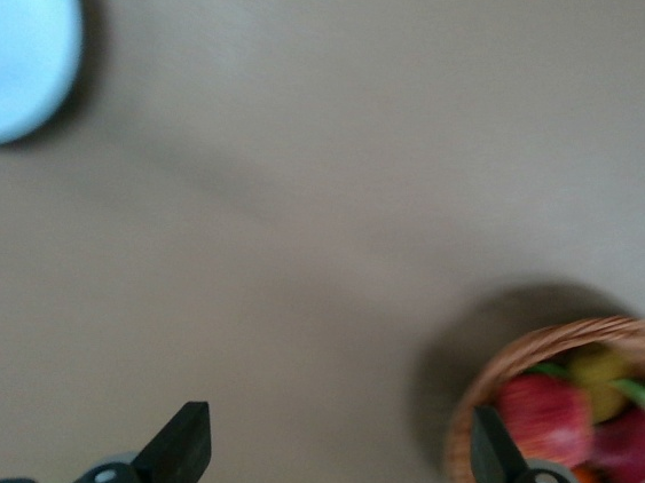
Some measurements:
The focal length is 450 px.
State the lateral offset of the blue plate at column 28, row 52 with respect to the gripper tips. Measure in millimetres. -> 250 millimetres to the left.
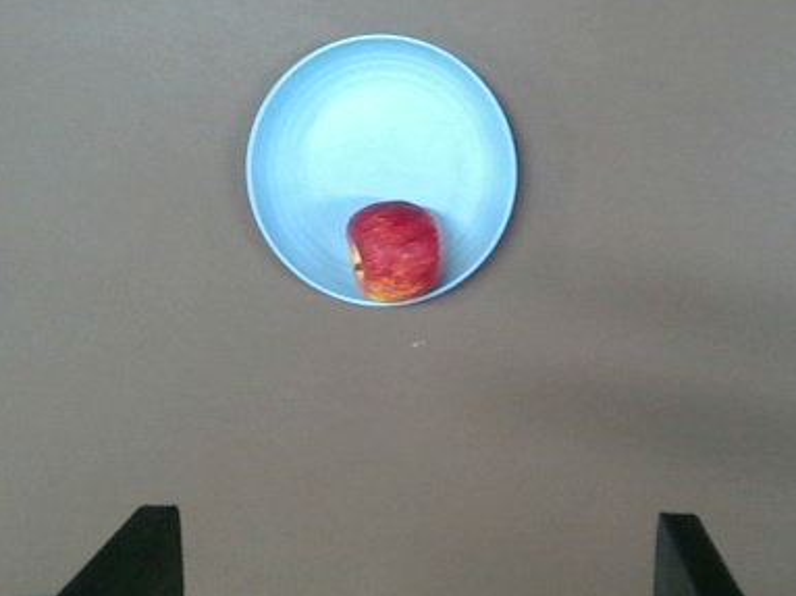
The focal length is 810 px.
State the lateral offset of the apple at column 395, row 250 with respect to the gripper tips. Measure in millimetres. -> 41 millimetres to the left.
